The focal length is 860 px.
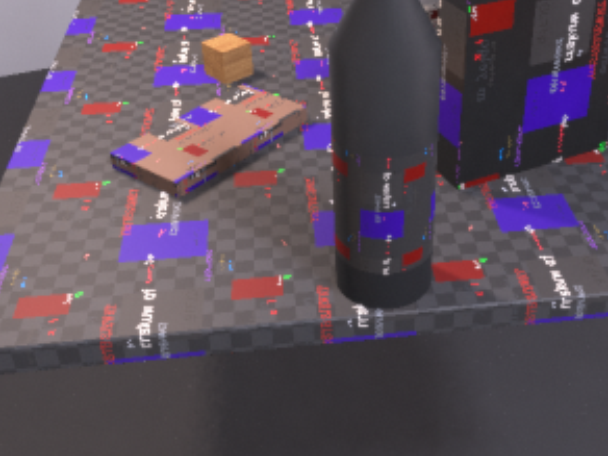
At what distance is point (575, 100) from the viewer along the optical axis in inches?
35.38

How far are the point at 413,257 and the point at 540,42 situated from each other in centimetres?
27.7

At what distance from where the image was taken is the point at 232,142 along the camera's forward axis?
96.2 cm

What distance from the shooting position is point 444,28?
0.831 meters

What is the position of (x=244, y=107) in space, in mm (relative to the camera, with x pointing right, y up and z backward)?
(-70, 144, -1029)

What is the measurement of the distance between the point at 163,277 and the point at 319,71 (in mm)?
450

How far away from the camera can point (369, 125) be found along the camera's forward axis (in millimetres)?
650

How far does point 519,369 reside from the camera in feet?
6.248

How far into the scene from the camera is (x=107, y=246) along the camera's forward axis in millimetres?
851

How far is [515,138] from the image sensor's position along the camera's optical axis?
0.892 m

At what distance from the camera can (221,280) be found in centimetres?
80.0

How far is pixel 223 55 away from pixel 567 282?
549mm

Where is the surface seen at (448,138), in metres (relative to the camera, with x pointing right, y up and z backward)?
(0.151, 0.094, -0.885)

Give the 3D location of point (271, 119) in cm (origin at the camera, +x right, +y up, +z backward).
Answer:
(-3.7, 12.6, -100.1)

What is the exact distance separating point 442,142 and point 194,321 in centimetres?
32.8

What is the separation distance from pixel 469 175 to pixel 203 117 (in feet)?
1.058

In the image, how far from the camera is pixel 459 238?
83.2cm
